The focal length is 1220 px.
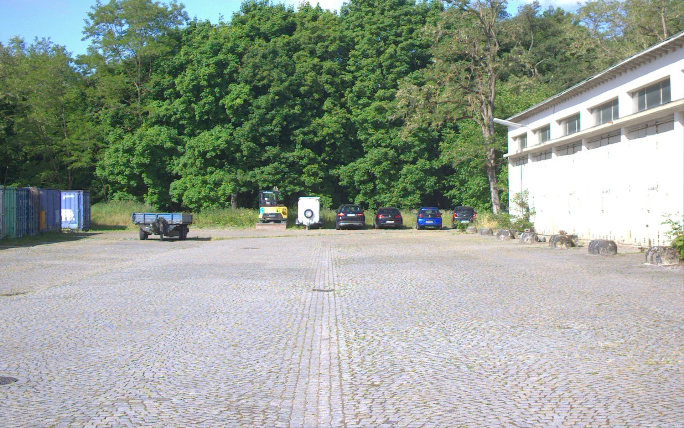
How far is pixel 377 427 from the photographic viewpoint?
8670 millimetres

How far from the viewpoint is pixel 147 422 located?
8804 millimetres

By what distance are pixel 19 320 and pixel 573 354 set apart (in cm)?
920

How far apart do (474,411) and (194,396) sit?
2435 millimetres

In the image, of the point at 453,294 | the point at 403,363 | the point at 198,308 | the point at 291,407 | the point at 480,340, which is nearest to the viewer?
the point at 291,407

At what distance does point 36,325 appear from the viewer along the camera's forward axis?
17.1m

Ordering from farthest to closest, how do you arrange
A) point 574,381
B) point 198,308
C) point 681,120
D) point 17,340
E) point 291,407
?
point 681,120 > point 198,308 > point 17,340 > point 574,381 > point 291,407

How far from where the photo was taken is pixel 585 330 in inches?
568

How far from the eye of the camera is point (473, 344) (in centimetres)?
1343

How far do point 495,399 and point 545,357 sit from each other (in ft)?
8.21

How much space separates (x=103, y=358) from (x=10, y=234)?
4215cm

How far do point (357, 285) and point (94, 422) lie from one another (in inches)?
673

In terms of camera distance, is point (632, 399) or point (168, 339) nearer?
point (632, 399)

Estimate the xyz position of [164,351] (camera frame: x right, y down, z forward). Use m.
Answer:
(-1.94, 1.56, 13.53)

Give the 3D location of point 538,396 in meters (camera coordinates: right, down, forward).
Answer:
(1.58, 1.47, 9.70)

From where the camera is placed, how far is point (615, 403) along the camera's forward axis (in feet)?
29.8

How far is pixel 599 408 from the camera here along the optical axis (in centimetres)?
897

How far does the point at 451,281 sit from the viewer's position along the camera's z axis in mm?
25269

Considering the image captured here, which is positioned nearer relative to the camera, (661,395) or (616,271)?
(661,395)

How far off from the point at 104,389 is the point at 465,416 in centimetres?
347

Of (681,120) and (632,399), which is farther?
(681,120)

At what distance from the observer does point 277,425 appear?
8.83 metres

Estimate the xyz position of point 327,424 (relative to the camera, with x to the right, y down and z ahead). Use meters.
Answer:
(-0.09, 1.57, 9.00)
